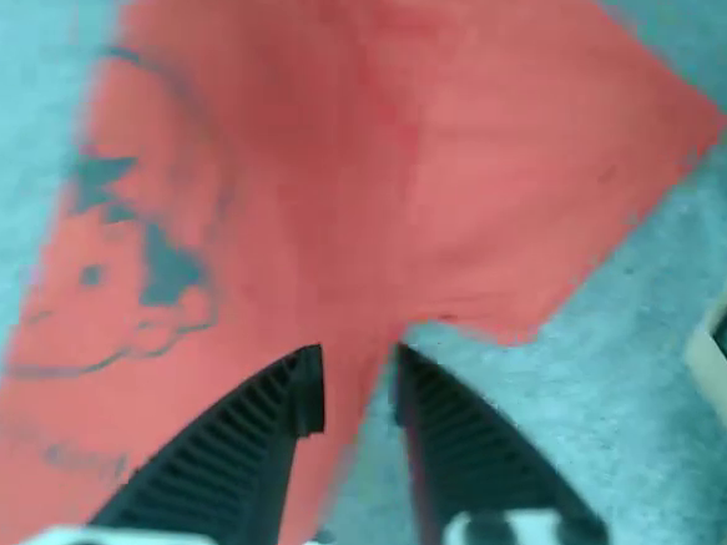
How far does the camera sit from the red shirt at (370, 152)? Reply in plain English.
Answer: Looks like 19.2 cm.
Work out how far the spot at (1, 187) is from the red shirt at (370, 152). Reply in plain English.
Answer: I'd say 14.5 cm.
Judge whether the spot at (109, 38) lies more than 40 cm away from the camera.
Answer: Nope.
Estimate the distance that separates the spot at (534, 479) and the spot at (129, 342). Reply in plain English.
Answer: Looks like 18.1 cm.
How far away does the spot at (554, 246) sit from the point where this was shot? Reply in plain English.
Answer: It's 20.4 cm away.
